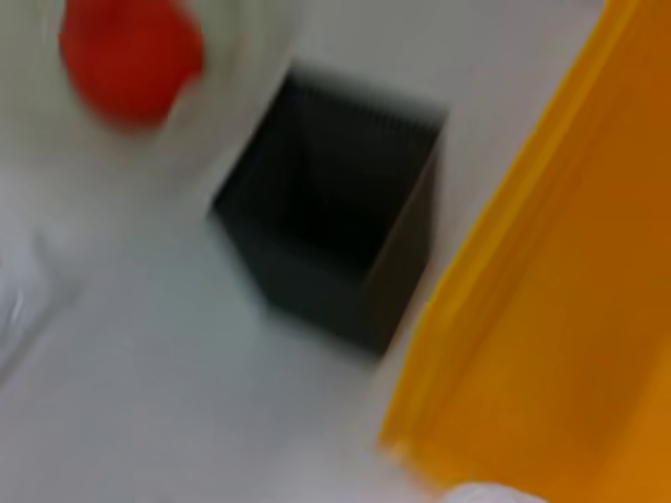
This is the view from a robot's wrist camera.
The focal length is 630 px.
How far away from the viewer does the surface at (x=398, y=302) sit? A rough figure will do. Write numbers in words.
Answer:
Thirty centimetres
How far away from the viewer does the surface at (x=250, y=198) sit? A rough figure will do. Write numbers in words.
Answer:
Twenty-six centimetres
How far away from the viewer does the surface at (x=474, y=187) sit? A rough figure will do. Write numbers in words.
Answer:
Thirty-five centimetres
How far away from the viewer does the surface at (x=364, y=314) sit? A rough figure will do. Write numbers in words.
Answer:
Twenty-six centimetres
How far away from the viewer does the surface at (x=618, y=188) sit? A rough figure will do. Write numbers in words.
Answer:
Thirty-four centimetres
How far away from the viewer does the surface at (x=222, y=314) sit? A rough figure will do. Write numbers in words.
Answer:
Thirty-four centimetres
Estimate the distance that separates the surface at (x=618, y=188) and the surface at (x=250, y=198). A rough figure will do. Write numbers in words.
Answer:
Twenty centimetres
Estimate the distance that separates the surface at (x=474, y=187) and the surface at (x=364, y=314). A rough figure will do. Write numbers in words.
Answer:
Thirteen centimetres
